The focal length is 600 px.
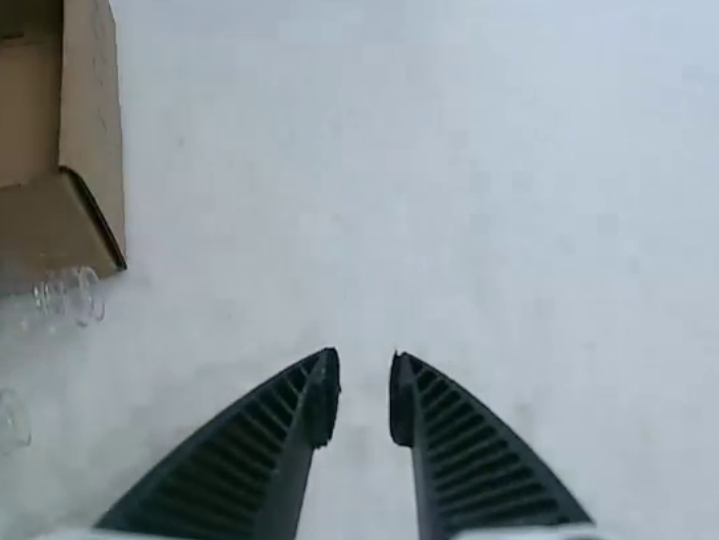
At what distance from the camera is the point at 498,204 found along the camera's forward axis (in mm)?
293

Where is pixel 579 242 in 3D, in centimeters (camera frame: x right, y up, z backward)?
(10.5, 1.3, -28.4)

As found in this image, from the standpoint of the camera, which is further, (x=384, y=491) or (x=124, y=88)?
(x=124, y=88)

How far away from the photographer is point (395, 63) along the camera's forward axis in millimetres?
342

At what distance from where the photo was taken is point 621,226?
0.290 m

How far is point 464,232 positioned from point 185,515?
21.7 centimetres

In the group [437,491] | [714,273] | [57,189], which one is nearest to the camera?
[437,491]

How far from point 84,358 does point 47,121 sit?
0.130m

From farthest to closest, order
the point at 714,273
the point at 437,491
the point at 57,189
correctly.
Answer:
the point at 714,273, the point at 57,189, the point at 437,491

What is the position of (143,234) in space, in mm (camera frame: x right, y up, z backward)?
(-96, 16, -271)

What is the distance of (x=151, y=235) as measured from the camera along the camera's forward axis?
0.271 metres

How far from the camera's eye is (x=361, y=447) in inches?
8.83

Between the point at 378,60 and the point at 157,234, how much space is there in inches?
6.34

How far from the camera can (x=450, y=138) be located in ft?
1.030

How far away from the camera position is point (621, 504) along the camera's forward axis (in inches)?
8.60

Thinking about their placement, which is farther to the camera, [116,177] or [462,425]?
[116,177]

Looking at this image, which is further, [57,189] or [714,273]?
[714,273]

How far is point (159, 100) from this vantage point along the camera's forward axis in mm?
316

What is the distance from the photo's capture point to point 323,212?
283 mm

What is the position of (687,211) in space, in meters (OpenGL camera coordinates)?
(0.165, 0.029, -0.297)

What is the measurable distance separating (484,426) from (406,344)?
14.3 cm

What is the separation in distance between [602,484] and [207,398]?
0.153 metres

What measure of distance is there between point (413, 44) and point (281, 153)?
113mm
